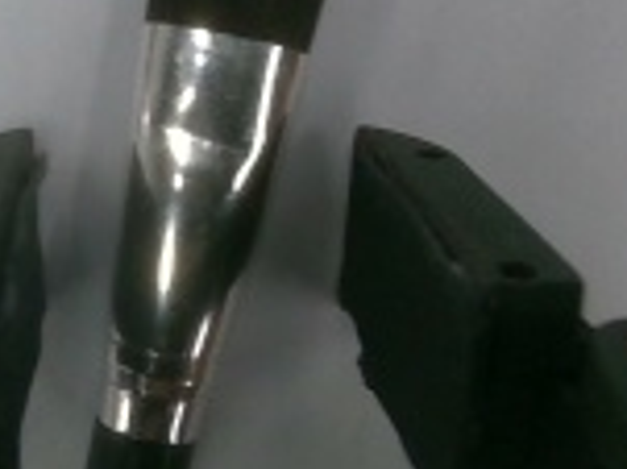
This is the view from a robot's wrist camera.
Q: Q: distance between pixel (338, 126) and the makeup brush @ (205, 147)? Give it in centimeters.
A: ~2.0 cm.
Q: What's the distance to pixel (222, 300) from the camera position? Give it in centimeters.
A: ~10.3 cm.
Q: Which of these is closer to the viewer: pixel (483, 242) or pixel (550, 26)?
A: Pixel (483, 242).
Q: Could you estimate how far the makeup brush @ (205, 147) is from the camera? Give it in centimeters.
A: ~9.9 cm.
